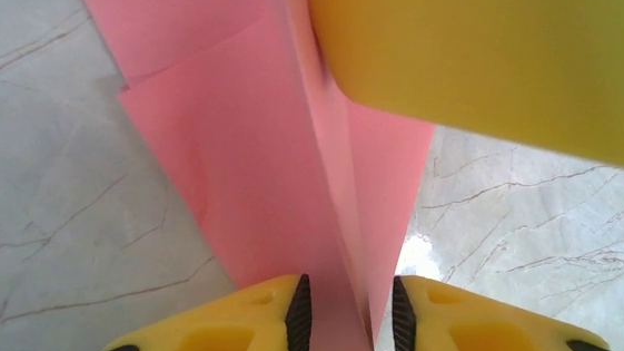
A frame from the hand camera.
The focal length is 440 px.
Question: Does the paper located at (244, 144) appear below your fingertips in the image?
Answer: no

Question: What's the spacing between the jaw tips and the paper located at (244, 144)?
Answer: 0.040 metres

